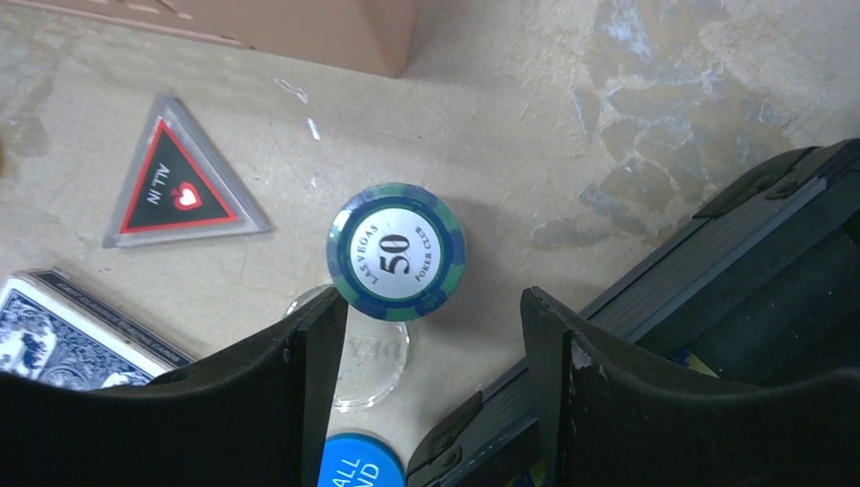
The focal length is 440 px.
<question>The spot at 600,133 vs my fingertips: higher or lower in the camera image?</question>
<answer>higher</answer>
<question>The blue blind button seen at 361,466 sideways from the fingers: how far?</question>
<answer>33 mm left</answer>
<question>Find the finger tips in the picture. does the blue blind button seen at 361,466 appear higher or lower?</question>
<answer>lower</answer>
